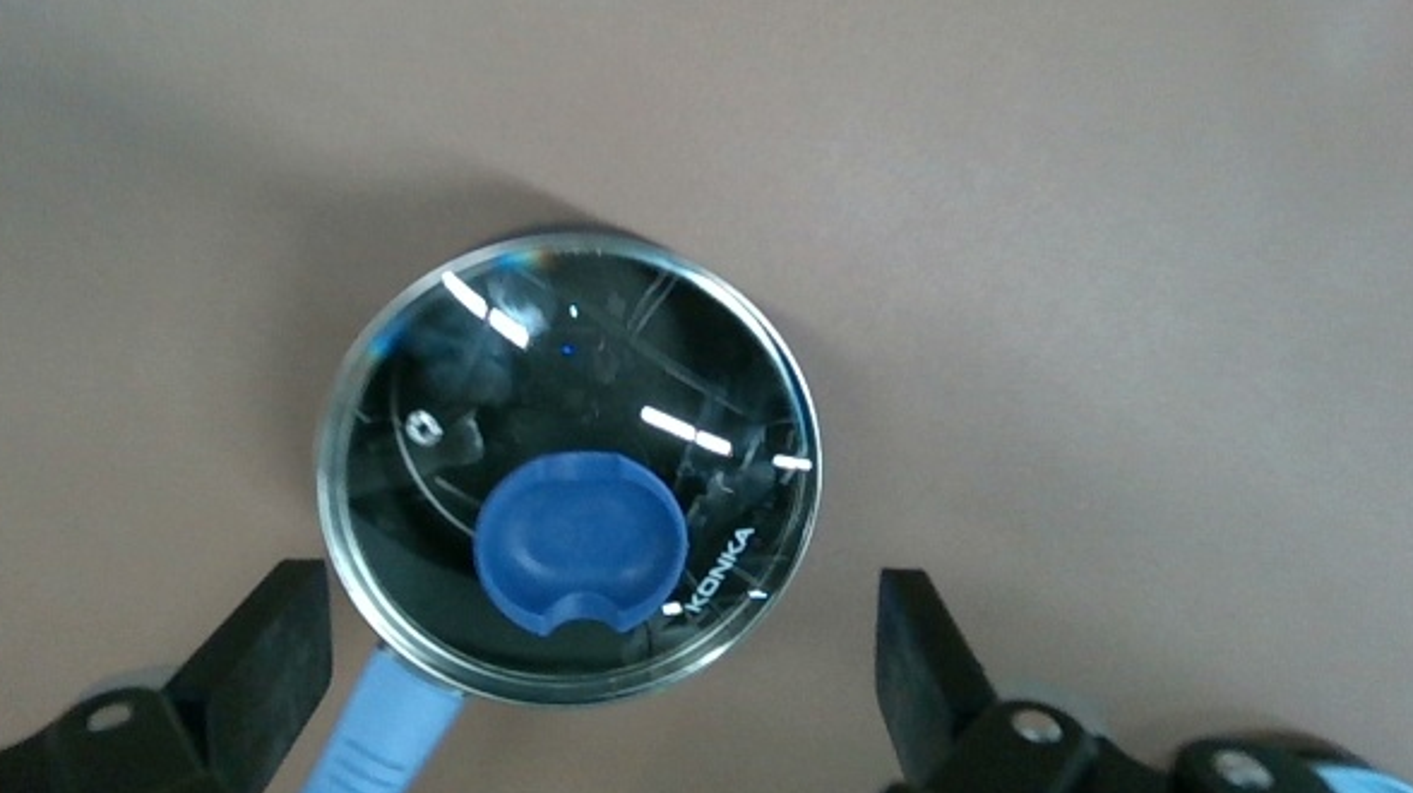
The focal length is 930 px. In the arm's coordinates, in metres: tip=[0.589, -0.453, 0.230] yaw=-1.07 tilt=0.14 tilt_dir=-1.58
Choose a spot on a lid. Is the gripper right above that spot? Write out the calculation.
Lid: at (573, 474)
Going straight down, the gripper lands at: (576, 364)
Gap right in the picture ≈ -0.003 m
Gap up in the picture ≈ -0.010 m
Picture right, in the arm's axes = (cos(yaw), sin(yaw)) = (cos(-1.07), sin(-1.07)) = (0.480, -0.877)
Picture up, in the arm's axes = (-sin(yaw), cos(yaw)) = (0.877, 0.480)
Move = gap right * picture right + gap up * picture up = -0.003 * (0.480, -0.877) + (-0.010) * (0.877, 0.480) = (-0.010, -0.002) m
Goal = tip + move = (0.589, -0.453) + (-0.010, -0.002) = (0.579, -0.455) m
Distance to move = sqrt((-0.010)^2 + (-0.002)^2) = 0.010 m
Lined up (within 0.02 m)? 0.010 < 0.02, so yes
